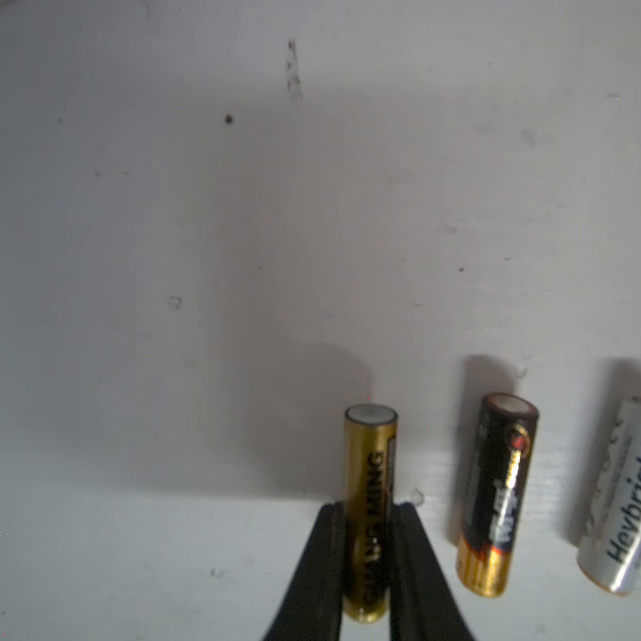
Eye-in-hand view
the black battery at (499, 489) measured length: 5.1 cm
the gold battery at (369, 450) camera depth: 8.0 cm
the black battery at (499, 489) to the gold battery at (369, 450) straight line: 3.5 cm
